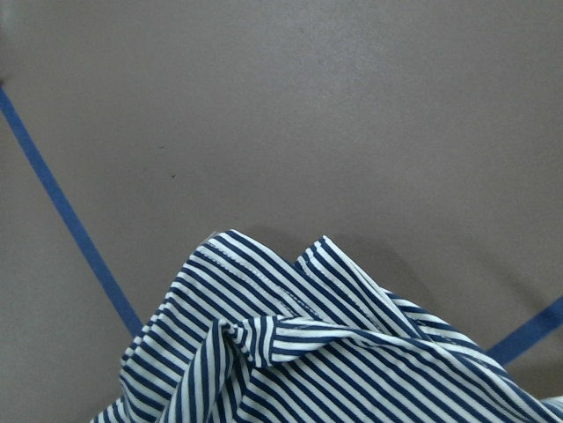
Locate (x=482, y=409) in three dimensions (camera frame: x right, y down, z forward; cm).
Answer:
(8.7, 8.7, 17.7)

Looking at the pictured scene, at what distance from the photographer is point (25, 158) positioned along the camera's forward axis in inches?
11.28

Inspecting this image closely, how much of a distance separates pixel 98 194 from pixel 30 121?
0.271ft

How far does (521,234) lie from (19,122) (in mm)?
328

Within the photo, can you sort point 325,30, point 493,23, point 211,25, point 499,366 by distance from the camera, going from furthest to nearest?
point 211,25
point 325,30
point 493,23
point 499,366

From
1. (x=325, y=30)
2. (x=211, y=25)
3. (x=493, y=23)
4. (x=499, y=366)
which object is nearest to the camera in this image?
(x=499, y=366)

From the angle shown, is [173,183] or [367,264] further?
[173,183]

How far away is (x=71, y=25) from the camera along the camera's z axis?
29.2 cm

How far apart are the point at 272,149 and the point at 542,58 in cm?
14.9

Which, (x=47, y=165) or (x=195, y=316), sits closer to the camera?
(x=195, y=316)

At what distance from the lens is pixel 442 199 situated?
21.1cm

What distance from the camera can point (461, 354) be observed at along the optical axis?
0.619ft

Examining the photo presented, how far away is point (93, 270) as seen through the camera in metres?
0.26

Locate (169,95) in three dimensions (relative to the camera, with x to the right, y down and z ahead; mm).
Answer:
(-73, -74, 263)

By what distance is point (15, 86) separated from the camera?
11.71 inches

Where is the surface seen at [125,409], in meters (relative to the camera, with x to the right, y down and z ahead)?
(-0.085, 0.107, 0.219)

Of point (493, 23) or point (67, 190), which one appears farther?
point (67, 190)

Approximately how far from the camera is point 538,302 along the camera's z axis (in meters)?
0.19

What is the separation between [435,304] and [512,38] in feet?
0.47

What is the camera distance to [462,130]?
8.40 inches

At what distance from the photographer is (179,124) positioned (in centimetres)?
25.8

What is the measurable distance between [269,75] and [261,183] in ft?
0.22

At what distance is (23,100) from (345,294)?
0.27 metres
